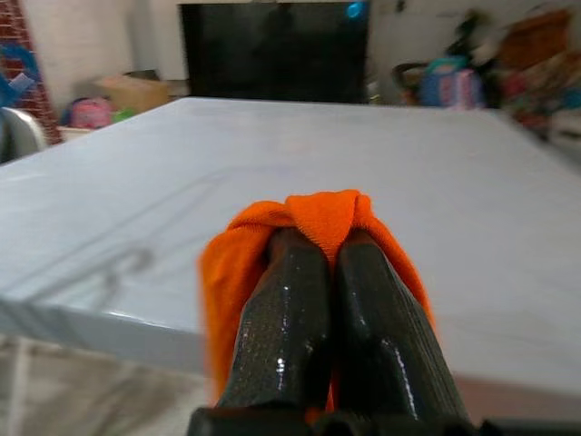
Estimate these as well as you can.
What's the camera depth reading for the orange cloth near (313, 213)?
I'd say 0.088 m.
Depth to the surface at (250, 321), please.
That's 0.063 m.
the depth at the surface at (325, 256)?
Around 0.077 m.
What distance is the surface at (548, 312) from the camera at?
About 0.229 m.
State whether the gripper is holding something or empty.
The gripper is holding an orange cloth.
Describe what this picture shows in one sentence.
A gripper with two black fingers holds an orange cloth in front of a pale tabletop, with a dark screen and assorted clutter blurred in the background.
